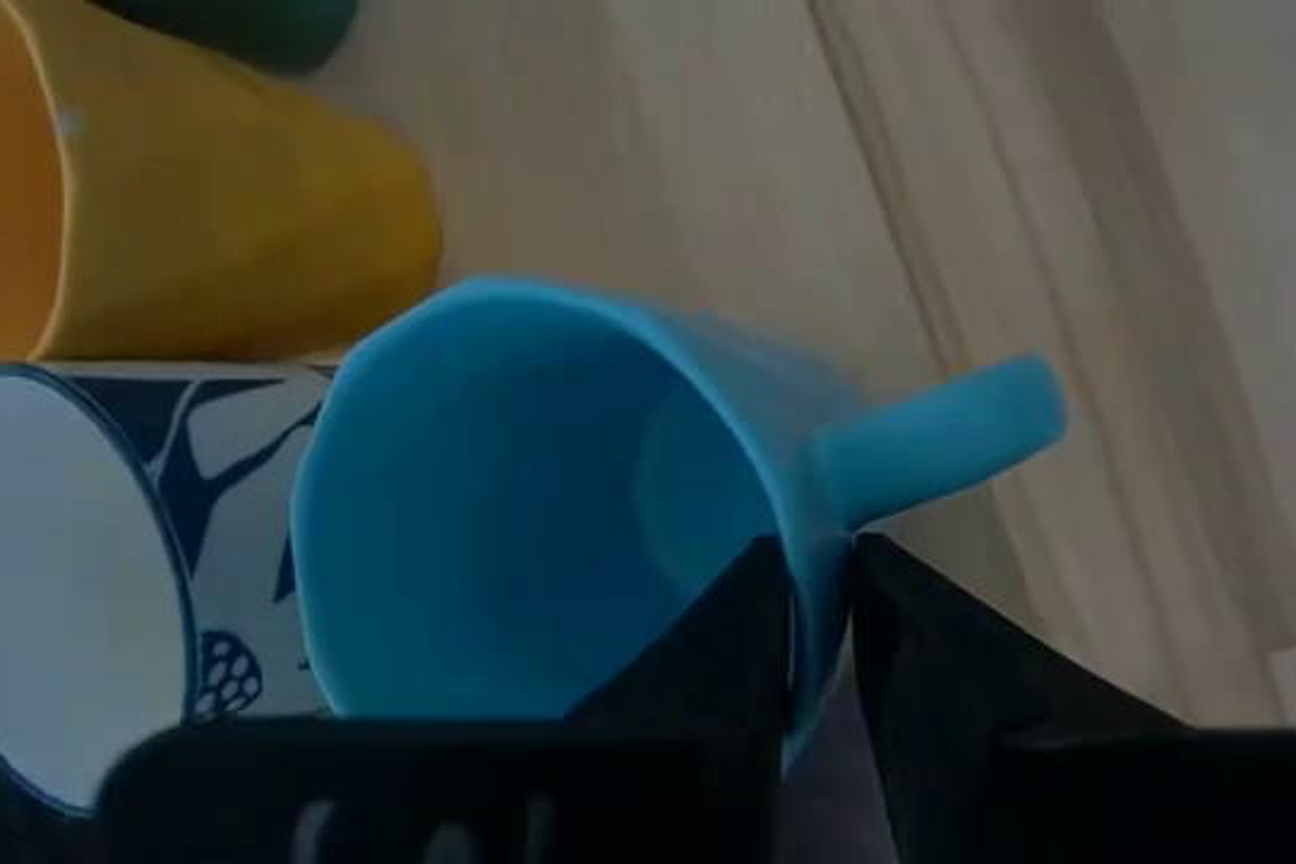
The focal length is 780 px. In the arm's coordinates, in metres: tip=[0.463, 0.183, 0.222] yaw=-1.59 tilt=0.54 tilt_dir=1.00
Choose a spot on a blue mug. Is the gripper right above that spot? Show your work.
Blue mug: pixel (541, 502)
Spot straight below the gripper: (1045, 449)
Error right in the picture ~ -0.078 m
Error up in the picture ~ 0.002 m
Picture right, in the arm's axes = (cos(yaw), sin(yaw)) = (cos(-1.59), sin(-1.59)) = (-0.019, -1.000)
Picture up, in the arm's axes = (-sin(yaw), cos(yaw)) = (1.000, -0.019)
Move = error right * picture right + error up * picture up = -0.078 * (-0.019, -1.000) + 0.002 * (1.000, -0.019) = (0.003, 0.078) m
Target = tip + move = (0.463, 0.183) + (0.003, 0.078) = (0.466, 0.261) m
Distance to move = sqrt(0.003**2 + 0.078**2) = 0.078 m
Lined up (within 0.02 m)? 0.078 >= 0.02, so no
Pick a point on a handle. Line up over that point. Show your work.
Handle: pixel (951, 433)
Spot straight below the gripper: (1045, 449)
Error right in the picture ~ 0.016 m, ignoring height (the point only appears left of the landing spot because of the viewpoint)
Error up in the picture ~ 0.020 m
Picture right, in the arm's axes = (cos(yaw), sin(yaw)) = (cos(-1.59), sin(-1.59)) = (-0.019, -1.000)
Picture up, in the arm's axes = (-sin(yaw), cos(yaw)) = (1.000, -0.019)
Move = error right * picture right + error up * picture up = 0.016 * (-0.019, -1.000) + 0.020 * (1.000, -0.019) = (0.020, -0.016) m
Target = tip + move = (0.463, 0.183) + (0.020, -0.016) = (0.483, 0.167) m
Distance to move = sqrt(0.020**2 + (-0.016)**2) = 0.026 m
Lined up to begin with (within 0.02 m)? 0.026 >= 0.02, so no
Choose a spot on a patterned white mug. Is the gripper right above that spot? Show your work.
Patterned white mug: pixel (97, 589)
Spot straight below the gripper: (1045, 449)
Error right in the picture ~ -0.122 m
Error up in the picture ~ -0.008 m
Picture right, in the arm's axes = (cos(yaw), sin(yaw)) = (cos(-1.59), sin(-1.59)) = (-0.019, -1.000)
Picture up, in the arm's axes = (-sin(yaw), cos(yaw)) = (1.000, -0.019)
Move = error right * picture right + error up * picture up = -0.122 * (-0.019, -1.000) + (-0.008) * (1.000, -0.019) = (-0.006, 0.122) m
Target = tip + move = (0.463, 0.183) + (-0.006, 0.122) = (0.457, 0.305) m
Distance to move = sqrt((-0.006)**2 + 0.122**2) = 0.122 m
Lined up (within 0.02 m)? 0.122 >= 0.02, so no
